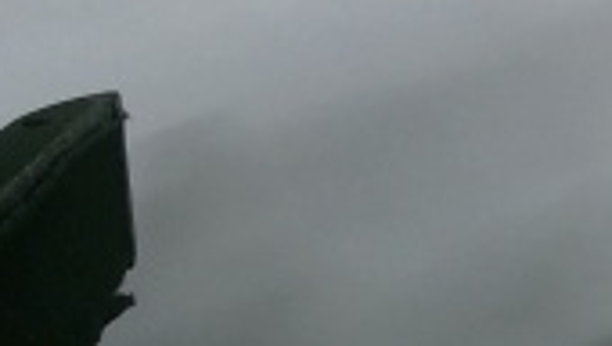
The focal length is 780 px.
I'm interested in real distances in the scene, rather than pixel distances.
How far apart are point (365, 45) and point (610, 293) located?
62 millimetres

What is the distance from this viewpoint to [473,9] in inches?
5.78

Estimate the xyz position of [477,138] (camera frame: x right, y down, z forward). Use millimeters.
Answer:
(31, -6, 138)

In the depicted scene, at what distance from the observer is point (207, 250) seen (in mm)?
137

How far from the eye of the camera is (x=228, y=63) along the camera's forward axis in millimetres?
148

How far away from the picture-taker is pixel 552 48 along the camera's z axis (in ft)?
0.468

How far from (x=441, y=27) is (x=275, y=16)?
32 mm

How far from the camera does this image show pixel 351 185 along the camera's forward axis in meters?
0.138

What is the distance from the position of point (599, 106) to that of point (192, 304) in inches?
3.11

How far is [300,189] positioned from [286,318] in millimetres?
22

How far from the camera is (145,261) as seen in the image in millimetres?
137

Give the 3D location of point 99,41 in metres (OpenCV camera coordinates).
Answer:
(-0.039, -0.025, 0.152)

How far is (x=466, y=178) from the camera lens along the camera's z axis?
13.6 cm

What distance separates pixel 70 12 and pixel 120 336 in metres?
0.063

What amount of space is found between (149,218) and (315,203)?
0.093 feet

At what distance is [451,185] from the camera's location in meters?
0.136

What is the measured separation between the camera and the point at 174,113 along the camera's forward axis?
14.6 centimetres

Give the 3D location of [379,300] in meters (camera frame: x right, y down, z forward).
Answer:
(0.012, 0.021, 0.131)
